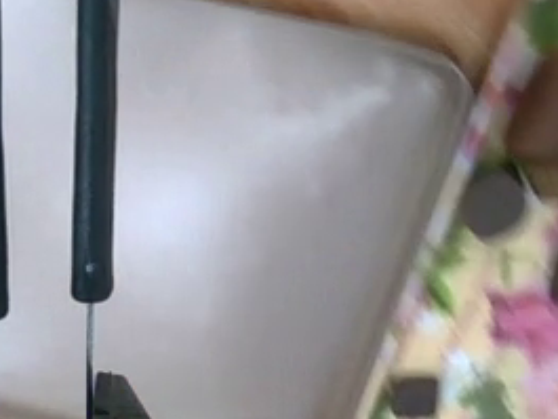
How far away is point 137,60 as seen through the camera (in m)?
0.32

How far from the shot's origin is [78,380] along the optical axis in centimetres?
37.4

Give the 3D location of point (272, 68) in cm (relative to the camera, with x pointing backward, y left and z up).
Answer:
(-32.1, 0.4, 4.8)

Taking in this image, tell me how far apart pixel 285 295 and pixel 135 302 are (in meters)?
0.06

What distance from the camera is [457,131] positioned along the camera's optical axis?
324 mm

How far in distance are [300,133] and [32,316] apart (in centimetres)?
13.1

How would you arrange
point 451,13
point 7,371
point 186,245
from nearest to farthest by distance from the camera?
point 451,13 → point 186,245 → point 7,371

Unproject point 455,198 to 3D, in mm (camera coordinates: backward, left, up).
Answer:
(-329, -57, 3)

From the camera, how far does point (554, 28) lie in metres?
0.32

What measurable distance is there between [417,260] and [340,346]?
5.2cm

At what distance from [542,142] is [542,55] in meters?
0.03

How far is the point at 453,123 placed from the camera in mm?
326

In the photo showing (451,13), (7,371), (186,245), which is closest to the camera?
(451,13)

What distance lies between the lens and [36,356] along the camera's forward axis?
369 millimetres

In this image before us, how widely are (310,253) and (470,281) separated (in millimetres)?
59

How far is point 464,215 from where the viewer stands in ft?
1.08

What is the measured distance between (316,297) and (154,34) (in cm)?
11.8

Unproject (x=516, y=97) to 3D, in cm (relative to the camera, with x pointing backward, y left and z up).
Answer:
(-31.7, -7.3, 3.5)

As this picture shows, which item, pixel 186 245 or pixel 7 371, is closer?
pixel 186 245

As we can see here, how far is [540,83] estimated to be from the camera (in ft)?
1.02

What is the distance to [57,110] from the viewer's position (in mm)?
324

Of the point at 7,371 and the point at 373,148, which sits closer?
the point at 373,148

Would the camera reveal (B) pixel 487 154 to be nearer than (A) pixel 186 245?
Yes
